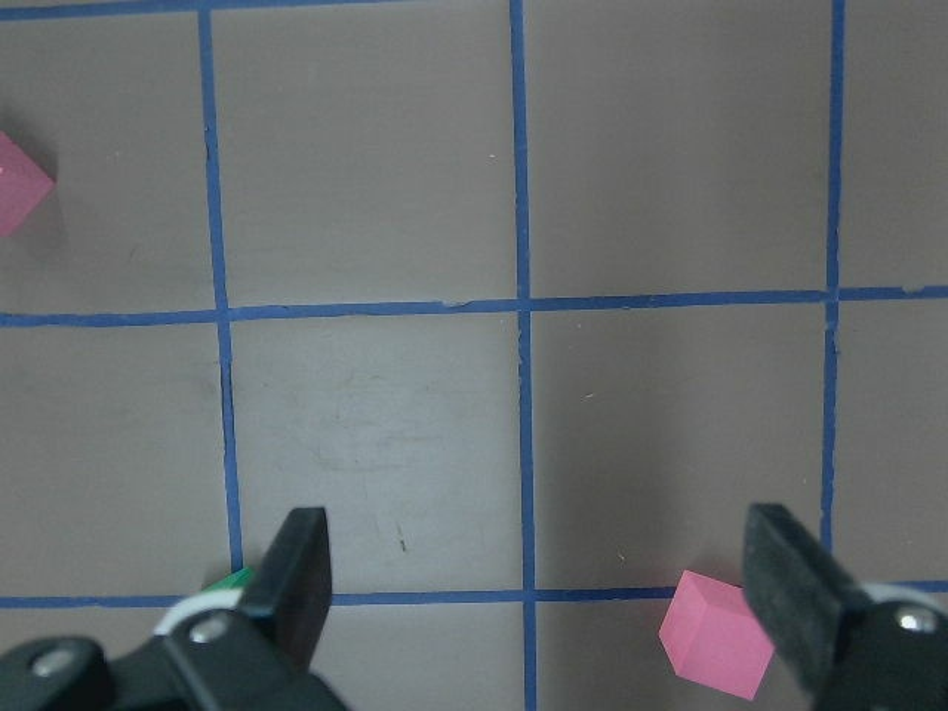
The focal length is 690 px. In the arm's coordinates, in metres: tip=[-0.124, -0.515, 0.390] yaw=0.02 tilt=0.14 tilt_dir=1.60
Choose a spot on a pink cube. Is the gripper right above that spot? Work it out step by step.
Pink cube: at (719, 648)
Going straight down, the gripper lands at: (513, 367)
Offset right in the picture: about 0.147 m
Offset up in the picture: about -0.201 m
Picture right, in the arm's axes = (cos(yaw), sin(yaw)) = (cos(0.02), sin(0.02)) = (1.000, 0.020)
Picture up, in the arm's axes = (-sin(yaw), cos(yaw)) = (-0.020, 1.000)
Move = offset right * picture right + offset up * picture up = 0.147 * (1.000, 0.020) + (-0.201) * (-0.020, 1.000) = (0.151, -0.198) m
New position = tip + move = (-0.124, -0.515) + (0.151, -0.198) = (0.027, -0.713) m
Length of the move = sqrt(0.151^2 + (-0.198)^2) = 0.249 m
Lined up (within 0.02 m)? 0.249 >= 0.02, so no
